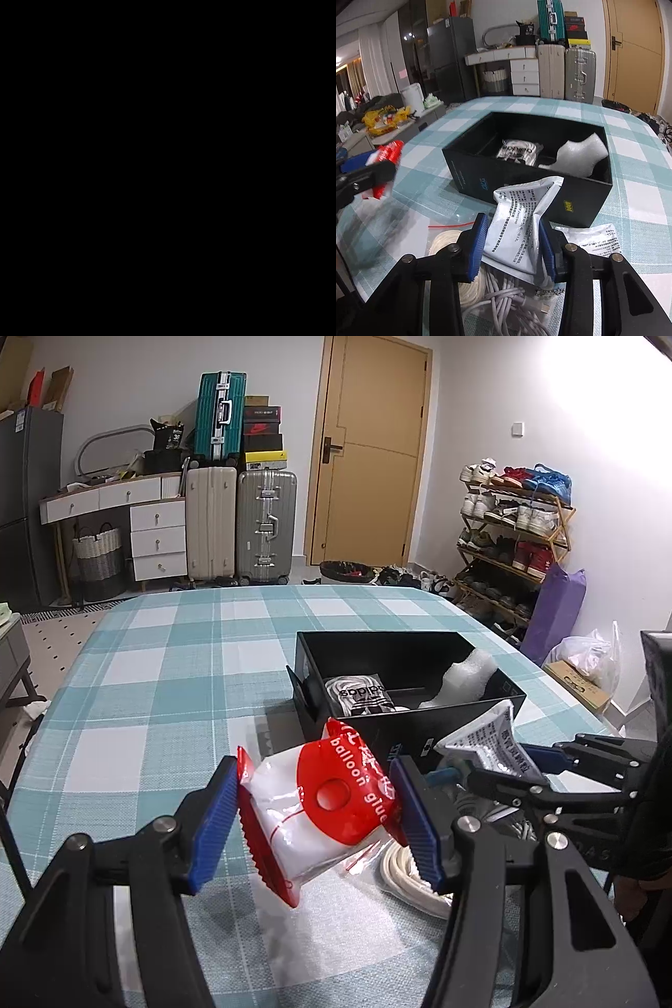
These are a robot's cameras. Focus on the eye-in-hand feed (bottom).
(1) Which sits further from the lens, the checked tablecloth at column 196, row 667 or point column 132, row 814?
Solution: The checked tablecloth at column 196, row 667
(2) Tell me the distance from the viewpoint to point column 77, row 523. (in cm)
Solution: 143.7cm
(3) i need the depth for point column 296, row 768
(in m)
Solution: 0.110m
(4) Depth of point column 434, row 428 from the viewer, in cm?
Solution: 199.6cm
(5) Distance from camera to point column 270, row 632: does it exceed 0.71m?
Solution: No
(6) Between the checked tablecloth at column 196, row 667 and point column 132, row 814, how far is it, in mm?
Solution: 198mm
